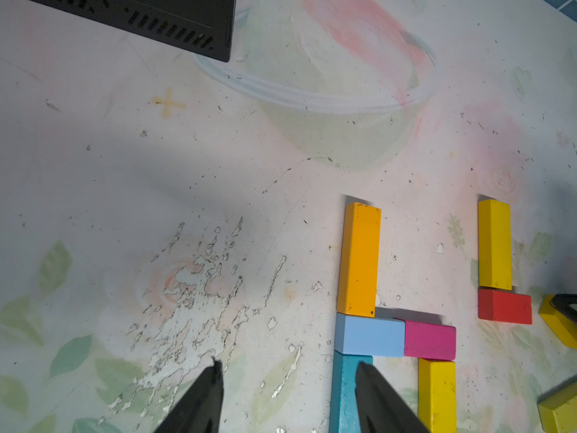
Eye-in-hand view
Query: Which has the larger depth value, pixel x=188, y=34 or pixel x=56, y=314? Use a full sentence.
Result: When pixel x=188, y=34 and pixel x=56, y=314 are compared by camera distance, the farther is pixel x=188, y=34.
Query: Could you estimate how far pixel x=95, y=148 is from the camera? Measure in meters. Use a full sentence.
Result: Relative to the camera, pixel x=95, y=148 sits at a depth of 0.173 m.
Query: What's the depth to pixel x=310, y=330? Measure in meters. Use a full sentence.
Result: Pixel x=310, y=330 lies at roughly 0.198 m from the camera.
Query: What is the Euclidean distance between pixel x=66, y=138 and pixel x=56, y=314? Measure in meters. Use a full sentence.
Result: As the crow flies, pixel x=66, y=138 to pixel x=56, y=314 is 0.109 m.
Query: Looking at this photo, what's the depth of pixel x=242, y=235? Measure in meters. Use a full sentence.
Result: The z-distance from the camera to pixel x=242, y=235 is 0.193 m.
